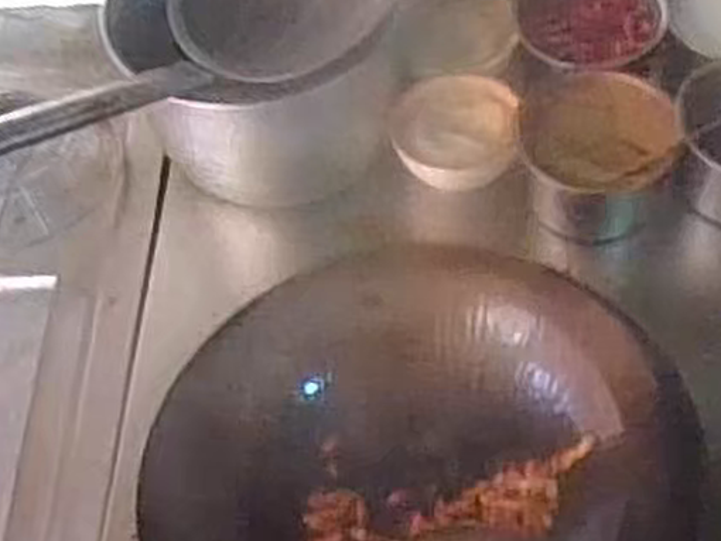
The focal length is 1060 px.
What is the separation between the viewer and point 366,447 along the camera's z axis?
76.8 cm

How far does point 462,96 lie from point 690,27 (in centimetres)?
22.2

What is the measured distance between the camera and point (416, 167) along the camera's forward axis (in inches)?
34.74

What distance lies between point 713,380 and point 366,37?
14.58 inches

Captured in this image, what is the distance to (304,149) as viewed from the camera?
0.911m

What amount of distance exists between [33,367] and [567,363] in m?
0.417

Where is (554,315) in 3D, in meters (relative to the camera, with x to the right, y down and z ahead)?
(0.142, 0.033, 0.763)

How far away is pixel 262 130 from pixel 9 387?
283 mm

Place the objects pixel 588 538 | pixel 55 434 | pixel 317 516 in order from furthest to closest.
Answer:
1. pixel 55 434
2. pixel 317 516
3. pixel 588 538

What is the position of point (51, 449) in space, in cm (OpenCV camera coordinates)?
(-23.7, 14.0, 85.0)

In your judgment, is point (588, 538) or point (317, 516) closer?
point (588, 538)

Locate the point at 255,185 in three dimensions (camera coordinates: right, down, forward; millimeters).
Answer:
(-87, -70, 911)

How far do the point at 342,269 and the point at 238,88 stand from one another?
168mm

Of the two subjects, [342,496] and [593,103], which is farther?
[593,103]

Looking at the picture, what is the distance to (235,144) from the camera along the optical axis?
0.898 m

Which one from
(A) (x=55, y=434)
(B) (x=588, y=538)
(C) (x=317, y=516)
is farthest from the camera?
(A) (x=55, y=434)

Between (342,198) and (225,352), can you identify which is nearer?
(225,352)

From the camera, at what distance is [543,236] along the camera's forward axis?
0.878 metres

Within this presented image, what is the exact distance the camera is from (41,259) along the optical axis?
0.900m

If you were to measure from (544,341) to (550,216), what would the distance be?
145 mm

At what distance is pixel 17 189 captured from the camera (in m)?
0.880

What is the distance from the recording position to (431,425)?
76.8 cm

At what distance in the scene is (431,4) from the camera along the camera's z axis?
0.976 metres
